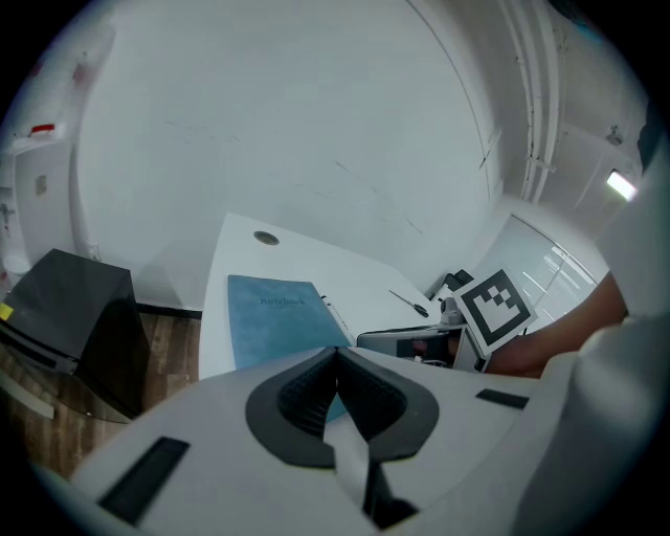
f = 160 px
| depth to the spot at pixel (x=464, y=302) (m) | 0.115 |
| spatial distance the spot at pixel (x=344, y=339) to the spot at pixel (x=242, y=338) (m) | 0.136 |
| real distance the spot at pixel (x=478, y=283) to the spot at pixel (x=284, y=225) (m) | 0.715 |
| the spot at pixel (x=452, y=194) camera range (m) | 1.110 |
| measured depth of the spot at pixel (x=312, y=166) (m) | 0.597 |
| the spot at pixel (x=242, y=338) observed depth (m) | 0.143 |
| the spot at pixel (x=284, y=225) distance from lens (m) | 0.694 |
| the spot at pixel (x=344, y=339) camera depth (m) | 0.216 |
